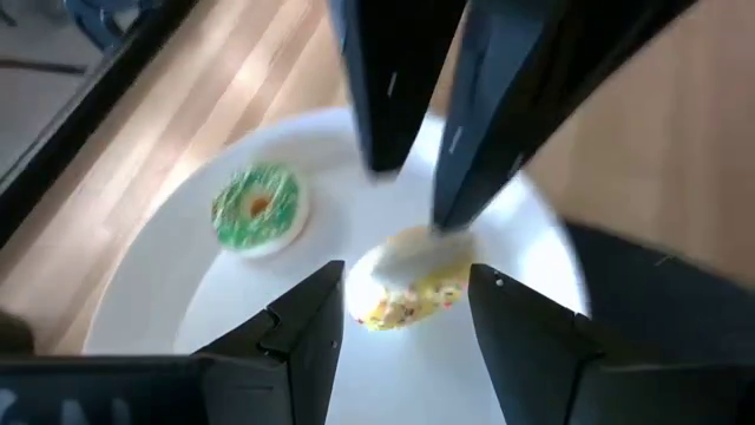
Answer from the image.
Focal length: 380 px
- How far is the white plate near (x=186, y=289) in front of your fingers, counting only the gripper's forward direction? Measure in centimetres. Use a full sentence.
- The forward offset of the white plate near (x=186, y=289) from the gripper's fingertips along the tool axis is 5.8 centimetres.
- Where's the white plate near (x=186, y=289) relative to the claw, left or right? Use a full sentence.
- The side of the gripper that the white plate near (x=186, y=289) is on is the left.
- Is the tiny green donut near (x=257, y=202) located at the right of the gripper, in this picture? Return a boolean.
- false
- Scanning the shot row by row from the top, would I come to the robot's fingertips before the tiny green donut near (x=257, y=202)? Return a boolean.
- False.
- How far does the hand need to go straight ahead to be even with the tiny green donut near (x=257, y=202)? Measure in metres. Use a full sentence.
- Only counting the approach direction, the tiny green donut near (x=257, y=202) is forward of the fingertip plane by 0.072 metres.
